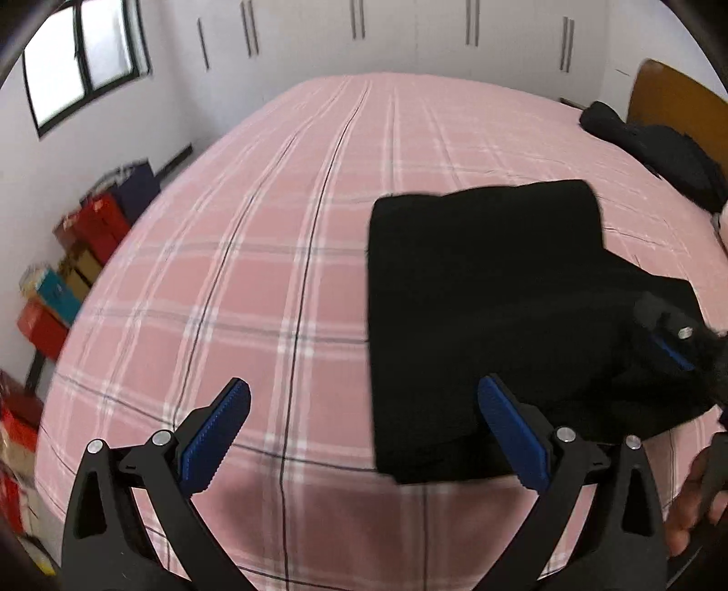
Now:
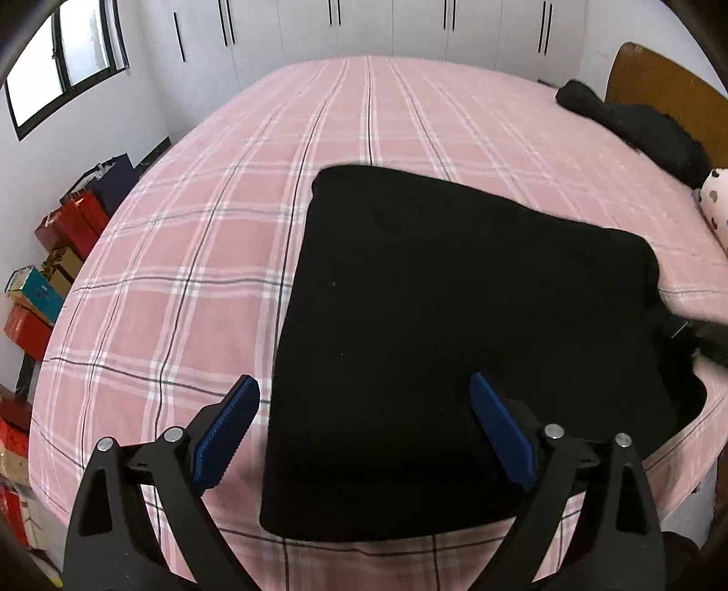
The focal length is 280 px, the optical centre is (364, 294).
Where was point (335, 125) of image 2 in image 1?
[356, 152]
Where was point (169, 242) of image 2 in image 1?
[183, 276]
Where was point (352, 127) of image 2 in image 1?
[374, 155]
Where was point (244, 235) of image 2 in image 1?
[260, 277]
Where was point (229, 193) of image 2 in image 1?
[245, 226]
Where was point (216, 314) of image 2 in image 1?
[230, 363]
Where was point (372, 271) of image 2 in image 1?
[391, 330]
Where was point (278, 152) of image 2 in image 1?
[297, 181]
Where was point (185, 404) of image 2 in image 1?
hidden
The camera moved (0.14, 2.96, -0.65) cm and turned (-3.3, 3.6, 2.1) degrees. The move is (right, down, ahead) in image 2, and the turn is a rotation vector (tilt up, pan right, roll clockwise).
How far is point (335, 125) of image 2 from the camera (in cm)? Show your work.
Match in image 1: (356, 152)
Lens distortion: too large to triangulate
Depth by eye ≈ 39.1 cm
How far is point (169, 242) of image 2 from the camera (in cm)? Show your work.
Match in image 1: (183, 276)
Lens distortion: too large to triangulate
Depth by eye ≈ 23.7 cm
